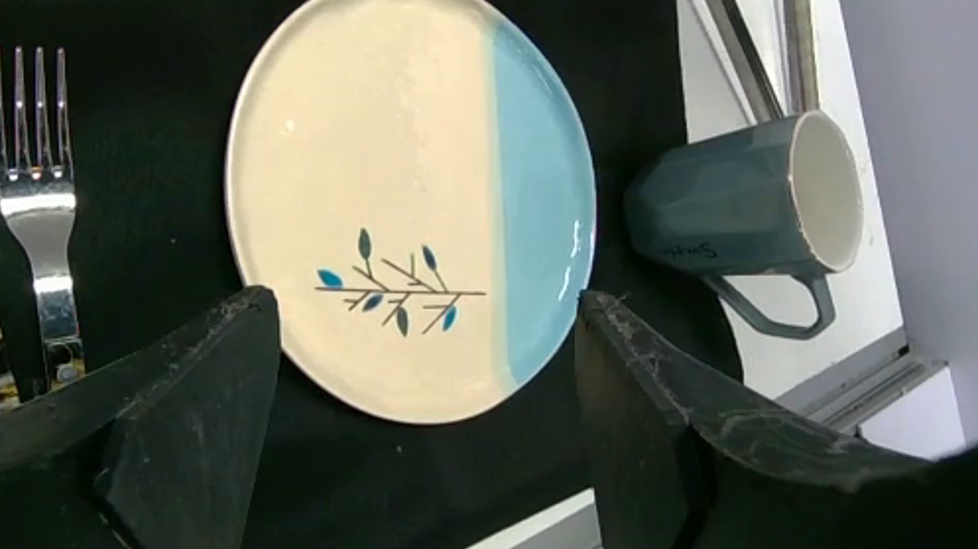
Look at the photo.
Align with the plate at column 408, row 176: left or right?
Left.
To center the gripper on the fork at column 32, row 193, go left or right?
The fork at column 32, row 193? left.
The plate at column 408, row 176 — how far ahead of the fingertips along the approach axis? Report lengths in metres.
Close to 0.163 m.
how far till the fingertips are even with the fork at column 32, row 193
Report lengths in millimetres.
About 91 mm.
